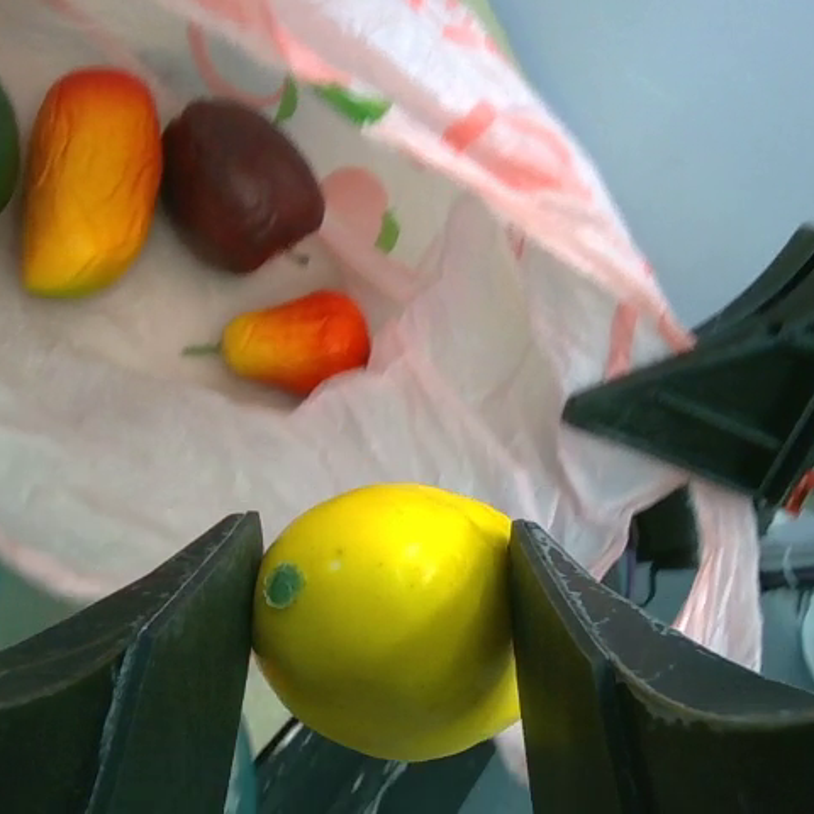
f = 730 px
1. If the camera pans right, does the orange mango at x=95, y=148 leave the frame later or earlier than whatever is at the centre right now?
earlier
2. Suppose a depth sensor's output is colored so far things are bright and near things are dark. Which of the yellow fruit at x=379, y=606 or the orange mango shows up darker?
the yellow fruit
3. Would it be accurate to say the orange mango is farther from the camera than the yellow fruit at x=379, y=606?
yes
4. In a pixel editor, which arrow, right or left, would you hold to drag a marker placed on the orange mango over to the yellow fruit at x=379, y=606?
right
